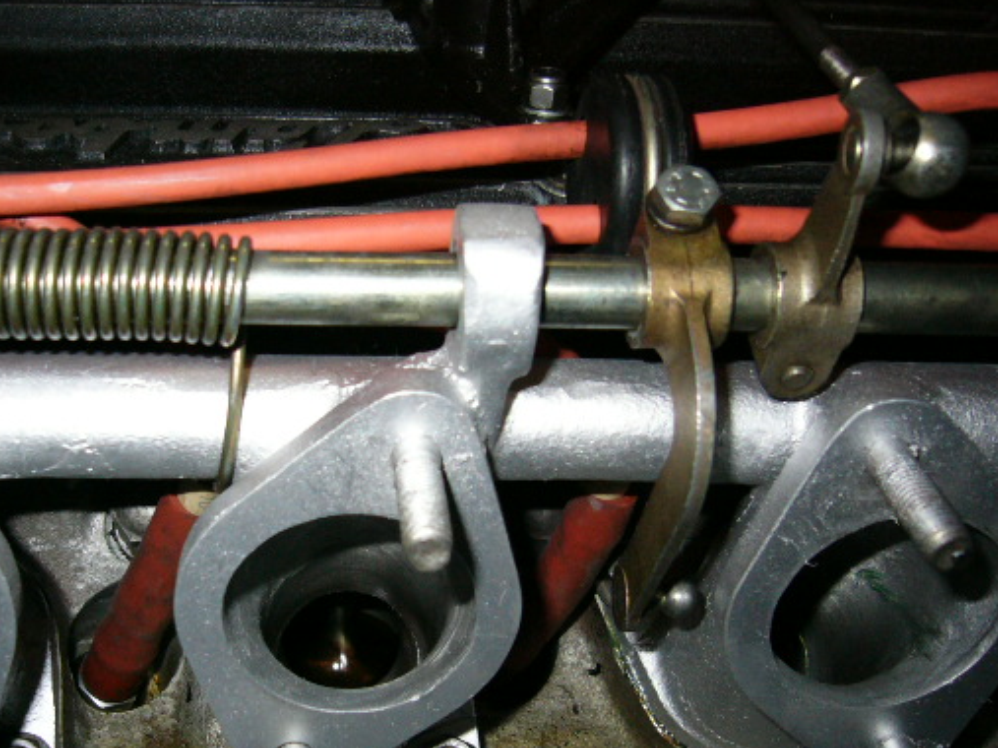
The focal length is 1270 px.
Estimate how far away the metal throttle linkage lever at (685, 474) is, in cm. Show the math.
Opposite edges: (661, 185), (624, 630)
Actual span ≈ 8.7 cm
Apparent span = sqrt((661 - 624)^2 + (630 - 185)^2) = 447 px
Depth = focal length * actual span / apparent span = 1270 * 8.7 / 447 = 24.7 cm
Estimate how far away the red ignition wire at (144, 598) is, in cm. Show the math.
Opposite edges: (193, 491), (99, 705)
Actual span ≈ 5.5 cm
Apparent span = sqrt((193 - 99)^2 + (705 - 491)^2) = 234 px
Depth = focal length * actual span / apparent span = 1270 * 5.5 / 234 = 29.9 cm
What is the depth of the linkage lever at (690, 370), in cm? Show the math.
Opposite edges: (682, 165), (640, 623)
Actual span ≈ 8.9 cm
Apparent span = sqrt((682 - 640)^2 + (623 - 165)^2) = 460 px
Depth = focal length * actual span / apparent span = 1270 * 8.9 / 460 = 24.6 cm
